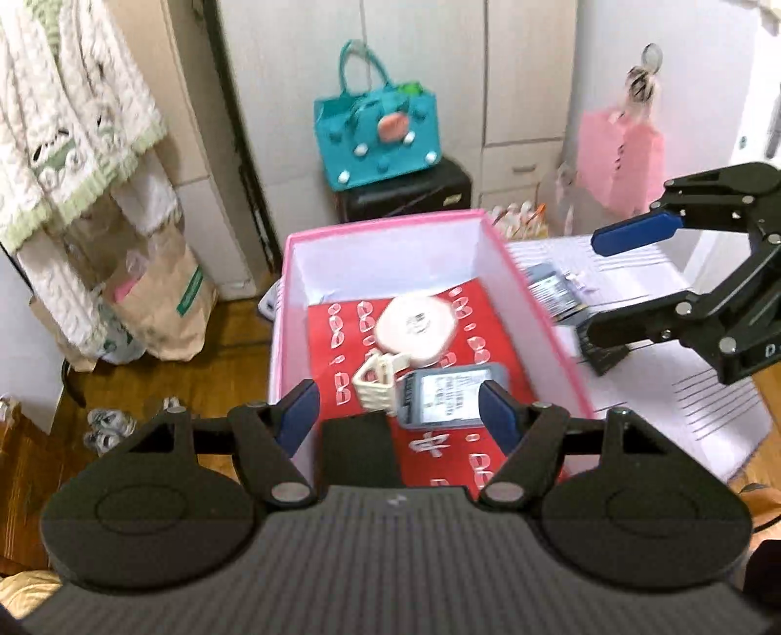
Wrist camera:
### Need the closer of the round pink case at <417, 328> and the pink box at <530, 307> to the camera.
The pink box.

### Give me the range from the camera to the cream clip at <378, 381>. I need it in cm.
30.1 cm.

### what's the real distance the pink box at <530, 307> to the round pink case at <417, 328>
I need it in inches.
4.4 in.

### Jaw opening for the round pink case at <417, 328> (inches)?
2.9 in.

